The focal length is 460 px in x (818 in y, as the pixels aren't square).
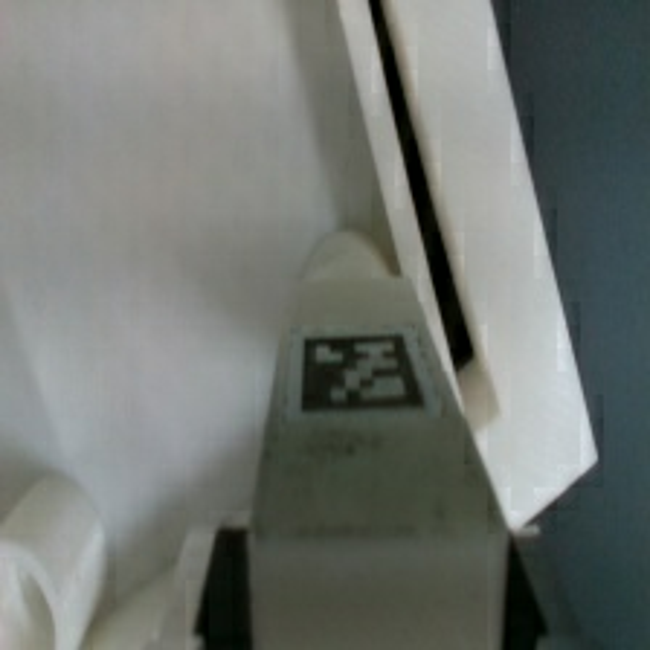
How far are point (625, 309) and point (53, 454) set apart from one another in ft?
0.629

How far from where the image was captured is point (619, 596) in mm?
158

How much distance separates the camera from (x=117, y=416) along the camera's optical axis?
0.513 feet

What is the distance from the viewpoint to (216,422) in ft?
0.507

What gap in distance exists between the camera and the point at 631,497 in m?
0.154

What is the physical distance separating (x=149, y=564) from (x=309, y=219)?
8.9cm

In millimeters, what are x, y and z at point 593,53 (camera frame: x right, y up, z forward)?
(78, 44, 136)

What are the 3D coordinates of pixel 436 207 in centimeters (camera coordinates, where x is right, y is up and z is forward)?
(2.7, 1.6, 11.7)

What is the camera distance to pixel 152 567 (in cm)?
16.2

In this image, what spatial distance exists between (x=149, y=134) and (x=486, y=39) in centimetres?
10.0

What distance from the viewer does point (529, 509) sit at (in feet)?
0.414

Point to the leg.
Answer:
(364,407)

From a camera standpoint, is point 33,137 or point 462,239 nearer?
point 462,239

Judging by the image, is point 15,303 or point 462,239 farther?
point 15,303

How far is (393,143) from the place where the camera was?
115mm

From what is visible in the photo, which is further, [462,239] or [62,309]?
[62,309]

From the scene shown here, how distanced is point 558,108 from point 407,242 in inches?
2.30

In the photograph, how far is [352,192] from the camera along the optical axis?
0.143m
